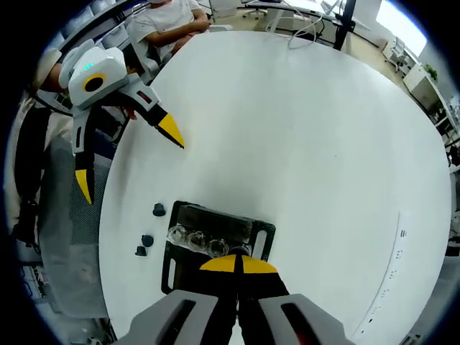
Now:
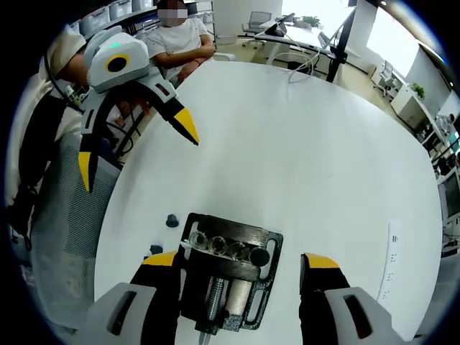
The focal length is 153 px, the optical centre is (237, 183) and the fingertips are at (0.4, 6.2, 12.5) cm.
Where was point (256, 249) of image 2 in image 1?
[235, 247]
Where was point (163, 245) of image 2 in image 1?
[154, 235]
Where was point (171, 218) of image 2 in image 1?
[158, 207]
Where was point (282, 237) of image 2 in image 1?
[274, 228]
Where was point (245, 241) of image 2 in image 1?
[227, 236]
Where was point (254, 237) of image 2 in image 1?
[237, 232]
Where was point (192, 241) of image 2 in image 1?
[172, 235]
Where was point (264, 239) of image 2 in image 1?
[247, 234]
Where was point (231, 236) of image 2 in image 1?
[213, 230]
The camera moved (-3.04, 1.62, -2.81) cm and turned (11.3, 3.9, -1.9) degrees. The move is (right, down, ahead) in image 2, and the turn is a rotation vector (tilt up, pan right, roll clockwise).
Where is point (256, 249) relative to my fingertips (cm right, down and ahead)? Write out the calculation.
Match in image 1: (235, 247)
Lens distortion: small
Corrected for the turn = (235, 247) rotated by (-11.3, -3.9, 1.9) degrees = (221, 286)
Shift in y = 286 - 249 = 37 px
Pixels from centre = 286 - 183 = 103 px
Depth = (focal length * move down - pixels from centre * move ahead) / shift = (153 * 1.62 - 103 * (-2.81)) / 37 = (247.86 - (-289.43)) / 37 = 537.29 / 37 = 14.5 cm
Right of the camera ≈ 2.0 cm
Down from the camera ≈ 6.8 cm
From the fingertips = (right, down, depth) - fingertips = (2.0, 6.8, 14.5) - (0.4, 6.2, 12.5) = (1.6, 0.6, 2.0) cm
Would the fingertips close on that exact spot? no
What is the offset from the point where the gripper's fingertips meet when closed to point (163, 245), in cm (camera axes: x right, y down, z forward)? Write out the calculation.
Match in image 1: (154, 235)
Lens distortion: too large to triangulate
Depth by eye ≈ 19.6 cm
Right of the camera ≈ -11.0 cm
Down from the camera ≈ 9.4 cm
From the fingertips = (right, down, depth) - fingertips = (-11.0, 9.4, 19.6) - (0.4, 6.2, 12.5) = (-11.4, 3.2, 7.1) cm
Would the fingertips close on that exact spot? no
